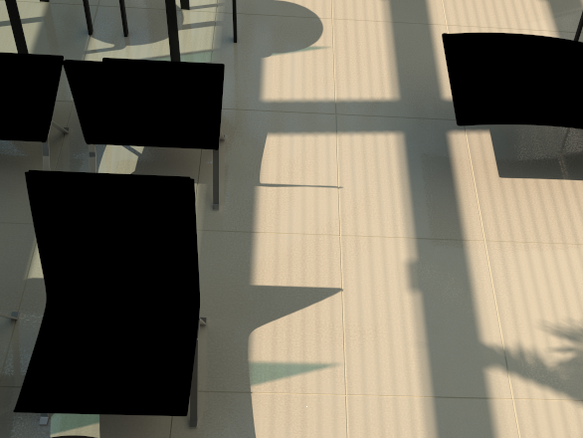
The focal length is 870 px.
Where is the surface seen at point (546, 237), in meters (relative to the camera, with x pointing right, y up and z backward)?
(1.46, -0.10, -5.02)

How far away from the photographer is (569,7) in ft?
22.9

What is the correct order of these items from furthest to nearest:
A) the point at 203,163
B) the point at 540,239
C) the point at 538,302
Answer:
1. the point at 203,163
2. the point at 540,239
3. the point at 538,302

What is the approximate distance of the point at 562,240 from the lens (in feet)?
16.4

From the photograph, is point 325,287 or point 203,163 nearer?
point 325,287

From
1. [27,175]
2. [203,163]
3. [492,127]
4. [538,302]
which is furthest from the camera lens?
[492,127]

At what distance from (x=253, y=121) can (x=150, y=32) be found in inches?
47.2

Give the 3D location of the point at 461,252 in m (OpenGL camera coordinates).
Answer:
(0.95, -0.18, -4.91)

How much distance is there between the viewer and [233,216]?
5064 mm

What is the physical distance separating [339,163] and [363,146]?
23 cm

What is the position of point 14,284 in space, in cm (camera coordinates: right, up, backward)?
(-143, -34, -461)

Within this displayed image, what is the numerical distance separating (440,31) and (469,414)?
3.42 m

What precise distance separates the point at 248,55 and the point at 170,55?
0.54 metres

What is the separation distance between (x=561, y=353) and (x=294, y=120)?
2.33 meters

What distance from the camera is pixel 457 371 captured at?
4.25 m

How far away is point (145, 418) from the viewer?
3978 mm

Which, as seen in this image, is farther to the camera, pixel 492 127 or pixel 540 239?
pixel 492 127

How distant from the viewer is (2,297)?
179 inches

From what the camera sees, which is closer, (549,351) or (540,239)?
(549,351)

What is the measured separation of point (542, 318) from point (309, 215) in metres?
1.44

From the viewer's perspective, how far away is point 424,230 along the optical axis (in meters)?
5.03

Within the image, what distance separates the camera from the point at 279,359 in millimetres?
4270

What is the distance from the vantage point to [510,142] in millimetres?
5686
